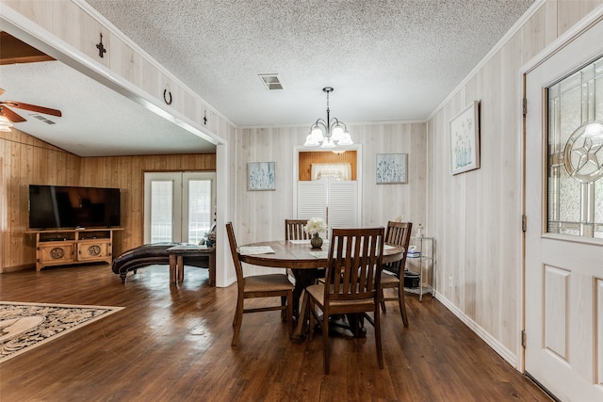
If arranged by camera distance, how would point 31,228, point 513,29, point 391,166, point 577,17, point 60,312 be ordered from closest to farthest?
point 577,17
point 513,29
point 60,312
point 391,166
point 31,228

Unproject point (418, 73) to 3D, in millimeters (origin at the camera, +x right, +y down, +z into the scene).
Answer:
(1141, -1238, 2994)

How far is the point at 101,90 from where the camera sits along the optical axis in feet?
13.8

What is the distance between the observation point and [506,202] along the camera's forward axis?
2316mm

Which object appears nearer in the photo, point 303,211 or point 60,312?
point 60,312

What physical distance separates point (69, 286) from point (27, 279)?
3.76ft

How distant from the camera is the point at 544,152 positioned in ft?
6.26

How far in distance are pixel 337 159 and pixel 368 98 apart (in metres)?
2.32

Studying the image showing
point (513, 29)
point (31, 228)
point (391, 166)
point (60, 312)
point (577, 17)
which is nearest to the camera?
point (577, 17)

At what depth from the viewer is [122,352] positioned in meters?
2.38

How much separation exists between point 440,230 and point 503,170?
164 cm

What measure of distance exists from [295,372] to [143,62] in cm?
269

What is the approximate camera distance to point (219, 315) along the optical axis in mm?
3199

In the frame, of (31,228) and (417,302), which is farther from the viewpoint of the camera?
(31,228)

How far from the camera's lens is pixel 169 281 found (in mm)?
4730

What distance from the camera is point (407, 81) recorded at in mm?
3176

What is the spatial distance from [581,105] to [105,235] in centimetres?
757

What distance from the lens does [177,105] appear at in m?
3.13

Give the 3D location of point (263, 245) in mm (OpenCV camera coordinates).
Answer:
(-396, 460, 3197)

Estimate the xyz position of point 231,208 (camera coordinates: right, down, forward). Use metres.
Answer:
(-1.07, 0.11, 4.67)

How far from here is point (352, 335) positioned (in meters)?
2.70

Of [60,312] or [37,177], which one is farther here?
[37,177]

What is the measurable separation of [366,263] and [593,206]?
1274mm
